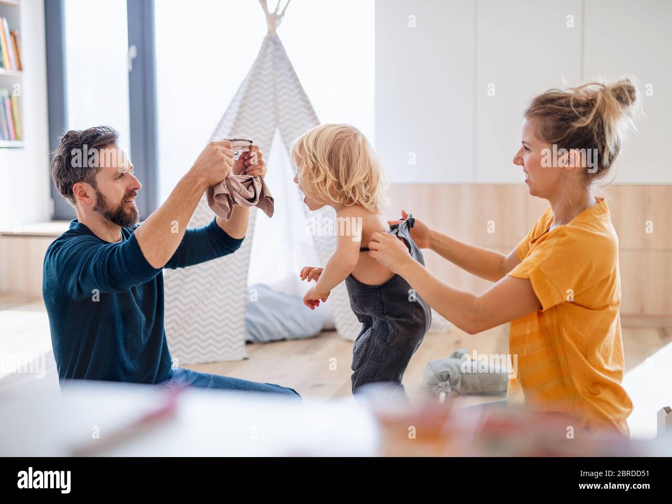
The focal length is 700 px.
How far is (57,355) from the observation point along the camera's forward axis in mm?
1429

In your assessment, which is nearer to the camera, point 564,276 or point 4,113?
point 564,276

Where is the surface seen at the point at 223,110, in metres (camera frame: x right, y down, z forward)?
(-0.68, -0.85, 4.22)

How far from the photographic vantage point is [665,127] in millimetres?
3551

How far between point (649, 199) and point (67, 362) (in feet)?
10.1

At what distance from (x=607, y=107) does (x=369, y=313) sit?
639mm

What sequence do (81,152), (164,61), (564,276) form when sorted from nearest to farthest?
(564,276) < (81,152) < (164,61)

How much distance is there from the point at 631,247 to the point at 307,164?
2.63 metres

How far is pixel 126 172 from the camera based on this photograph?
1565mm

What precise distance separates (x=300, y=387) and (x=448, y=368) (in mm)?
566

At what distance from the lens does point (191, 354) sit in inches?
123

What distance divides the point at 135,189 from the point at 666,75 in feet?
9.72

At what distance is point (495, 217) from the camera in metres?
3.73

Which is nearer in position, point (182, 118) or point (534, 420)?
point (534, 420)

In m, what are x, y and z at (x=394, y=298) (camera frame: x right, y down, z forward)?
(0.13, 0.10, 1.51)

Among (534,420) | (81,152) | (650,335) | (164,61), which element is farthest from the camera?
(164,61)

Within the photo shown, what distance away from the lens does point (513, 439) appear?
2.29 ft

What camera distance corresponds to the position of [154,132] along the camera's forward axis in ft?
14.5

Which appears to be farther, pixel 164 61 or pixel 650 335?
pixel 164 61

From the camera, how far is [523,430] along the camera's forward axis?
0.71m

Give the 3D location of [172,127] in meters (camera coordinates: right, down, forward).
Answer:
(-1.02, -0.77, 4.36)

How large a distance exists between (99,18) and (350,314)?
2.57 meters
